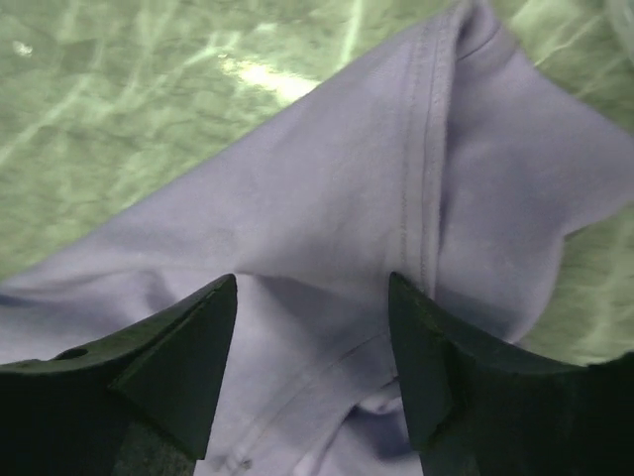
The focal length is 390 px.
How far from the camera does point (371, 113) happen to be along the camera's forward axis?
0.133 metres

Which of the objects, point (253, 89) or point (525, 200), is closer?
point (525, 200)

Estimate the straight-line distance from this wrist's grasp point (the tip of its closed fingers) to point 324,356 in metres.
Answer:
0.034

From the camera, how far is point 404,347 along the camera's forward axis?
0.390 feet

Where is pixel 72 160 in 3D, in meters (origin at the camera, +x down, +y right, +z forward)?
(-0.036, -0.119, 0.183)

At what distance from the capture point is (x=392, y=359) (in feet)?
0.509

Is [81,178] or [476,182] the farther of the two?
[81,178]

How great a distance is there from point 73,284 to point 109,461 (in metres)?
0.143

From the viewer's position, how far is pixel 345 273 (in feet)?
0.491

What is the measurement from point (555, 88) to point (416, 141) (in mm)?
47

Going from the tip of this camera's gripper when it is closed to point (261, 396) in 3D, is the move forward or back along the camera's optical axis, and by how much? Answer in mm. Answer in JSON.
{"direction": "forward", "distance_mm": 25}

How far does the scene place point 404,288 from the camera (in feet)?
0.411

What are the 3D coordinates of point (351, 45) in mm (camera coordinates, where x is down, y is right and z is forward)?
(-69, 10, 141)

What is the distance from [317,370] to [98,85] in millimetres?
157

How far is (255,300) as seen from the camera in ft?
0.538

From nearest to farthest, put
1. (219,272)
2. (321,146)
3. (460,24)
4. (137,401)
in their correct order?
(137,401) → (460,24) → (321,146) → (219,272)

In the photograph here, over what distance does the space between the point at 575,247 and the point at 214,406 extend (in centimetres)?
13.4

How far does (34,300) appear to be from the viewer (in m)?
0.194

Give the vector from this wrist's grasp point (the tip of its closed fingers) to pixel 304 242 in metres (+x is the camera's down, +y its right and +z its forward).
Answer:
(-0.016, -0.002, 0.000)

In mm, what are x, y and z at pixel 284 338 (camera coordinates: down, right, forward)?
(43, -17, 165)

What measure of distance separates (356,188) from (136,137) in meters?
0.103

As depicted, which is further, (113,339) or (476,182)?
(476,182)

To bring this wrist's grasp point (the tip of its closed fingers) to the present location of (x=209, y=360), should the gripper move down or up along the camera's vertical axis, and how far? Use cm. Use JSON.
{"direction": "down", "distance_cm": 1.9}

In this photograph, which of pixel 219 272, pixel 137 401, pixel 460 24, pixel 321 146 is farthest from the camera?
pixel 219 272

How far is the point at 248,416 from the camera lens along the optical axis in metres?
0.178

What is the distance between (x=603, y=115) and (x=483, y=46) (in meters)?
0.046

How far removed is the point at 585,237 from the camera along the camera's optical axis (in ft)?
0.446
